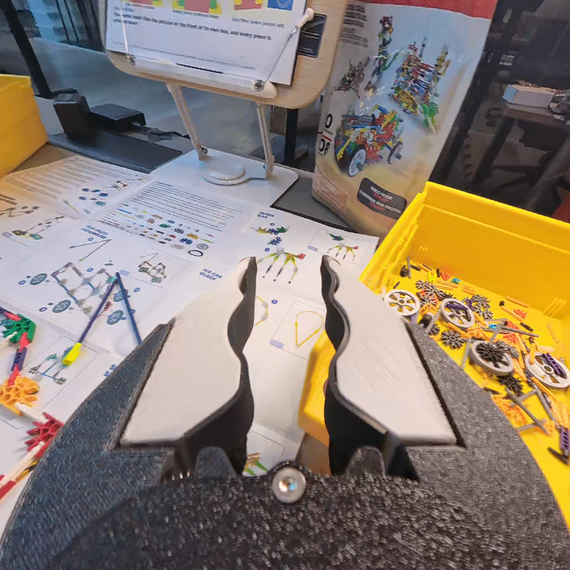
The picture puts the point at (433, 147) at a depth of 316 millimeters.
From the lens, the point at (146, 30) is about 405 millimeters away.
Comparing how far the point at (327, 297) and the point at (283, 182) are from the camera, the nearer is the point at (327, 297).
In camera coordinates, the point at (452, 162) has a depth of 1711 millimeters.
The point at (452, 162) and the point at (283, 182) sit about 1610 millimeters from each other.
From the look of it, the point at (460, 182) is 2034 millimeters from the camera.
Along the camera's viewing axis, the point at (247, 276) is 120 millimeters out.
